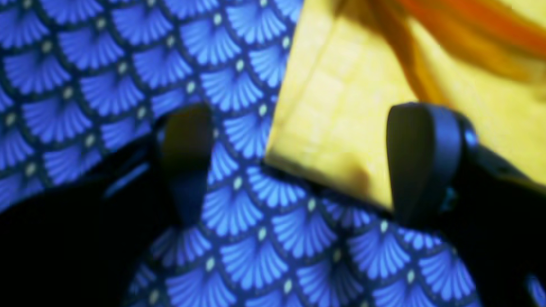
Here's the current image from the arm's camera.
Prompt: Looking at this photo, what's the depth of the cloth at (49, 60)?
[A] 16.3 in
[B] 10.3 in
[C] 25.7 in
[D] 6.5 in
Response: [D]

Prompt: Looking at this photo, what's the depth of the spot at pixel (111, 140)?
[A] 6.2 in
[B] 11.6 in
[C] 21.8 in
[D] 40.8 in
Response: [A]

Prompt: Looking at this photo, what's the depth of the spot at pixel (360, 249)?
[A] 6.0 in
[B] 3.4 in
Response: [A]

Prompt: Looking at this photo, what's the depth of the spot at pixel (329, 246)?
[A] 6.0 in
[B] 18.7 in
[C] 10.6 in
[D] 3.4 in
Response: [A]

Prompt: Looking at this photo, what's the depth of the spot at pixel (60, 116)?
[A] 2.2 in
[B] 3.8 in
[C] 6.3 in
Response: [C]

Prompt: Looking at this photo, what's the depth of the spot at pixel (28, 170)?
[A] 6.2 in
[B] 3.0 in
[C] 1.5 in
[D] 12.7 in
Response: [A]

